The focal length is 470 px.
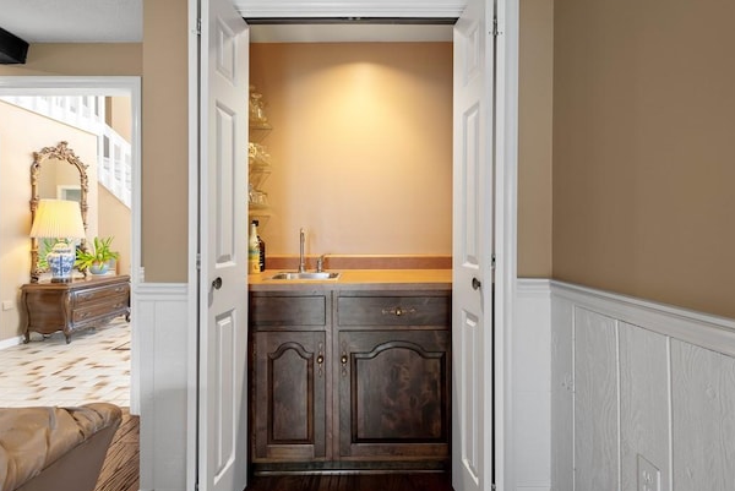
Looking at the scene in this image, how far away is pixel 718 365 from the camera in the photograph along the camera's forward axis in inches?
40.4

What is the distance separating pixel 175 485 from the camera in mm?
1966

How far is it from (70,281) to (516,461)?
490 cm

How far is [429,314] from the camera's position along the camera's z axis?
2238mm

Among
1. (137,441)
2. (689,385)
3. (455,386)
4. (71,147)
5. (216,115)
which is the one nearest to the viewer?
(689,385)

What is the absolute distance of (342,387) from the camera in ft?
7.35

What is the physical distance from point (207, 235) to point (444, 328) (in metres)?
1.17

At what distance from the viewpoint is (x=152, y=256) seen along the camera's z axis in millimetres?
1979

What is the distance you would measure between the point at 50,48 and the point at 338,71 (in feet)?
6.58

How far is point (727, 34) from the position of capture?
1.02m

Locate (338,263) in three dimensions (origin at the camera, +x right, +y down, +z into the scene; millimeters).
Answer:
(-181, 115, 2956)

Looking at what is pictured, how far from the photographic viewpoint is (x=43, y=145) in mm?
5297

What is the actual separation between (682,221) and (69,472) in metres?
1.39

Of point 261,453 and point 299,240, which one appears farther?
point 299,240

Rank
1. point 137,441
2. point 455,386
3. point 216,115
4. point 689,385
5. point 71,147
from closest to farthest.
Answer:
point 689,385 < point 216,115 < point 455,386 < point 137,441 < point 71,147

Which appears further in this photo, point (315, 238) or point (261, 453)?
point (315, 238)

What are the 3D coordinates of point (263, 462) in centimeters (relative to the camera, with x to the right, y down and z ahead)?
(-49, 103, 223)

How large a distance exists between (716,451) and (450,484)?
4.56 feet

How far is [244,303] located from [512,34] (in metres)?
1.62

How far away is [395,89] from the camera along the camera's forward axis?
2.98 meters

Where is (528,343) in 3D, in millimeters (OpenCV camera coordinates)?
(672, 408, 1956)

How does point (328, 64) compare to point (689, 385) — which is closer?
point (689, 385)

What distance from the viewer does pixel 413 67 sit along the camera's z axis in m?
2.98
